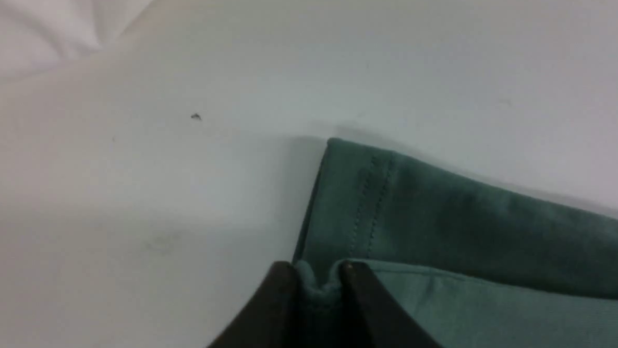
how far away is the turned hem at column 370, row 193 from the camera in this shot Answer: 15.7 centimetres.
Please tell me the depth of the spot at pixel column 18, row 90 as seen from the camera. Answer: 17.9 centimetres.
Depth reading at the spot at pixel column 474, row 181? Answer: 15.9 centimetres.
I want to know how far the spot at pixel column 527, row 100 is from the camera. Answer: 16.0 centimetres.
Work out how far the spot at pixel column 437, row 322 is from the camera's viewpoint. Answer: 16.1 centimetres.
